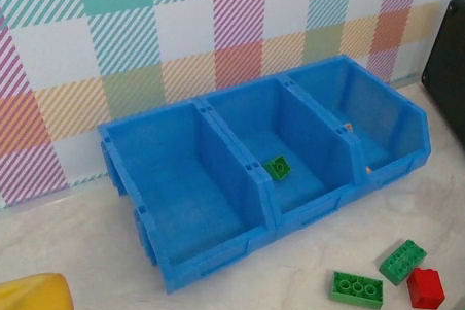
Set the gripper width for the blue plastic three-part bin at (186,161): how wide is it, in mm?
245
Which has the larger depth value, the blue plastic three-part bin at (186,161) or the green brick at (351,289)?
blue plastic three-part bin
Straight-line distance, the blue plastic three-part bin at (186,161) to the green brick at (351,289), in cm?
32.6
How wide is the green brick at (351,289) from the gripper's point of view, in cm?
3.7
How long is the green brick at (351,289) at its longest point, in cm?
6.4
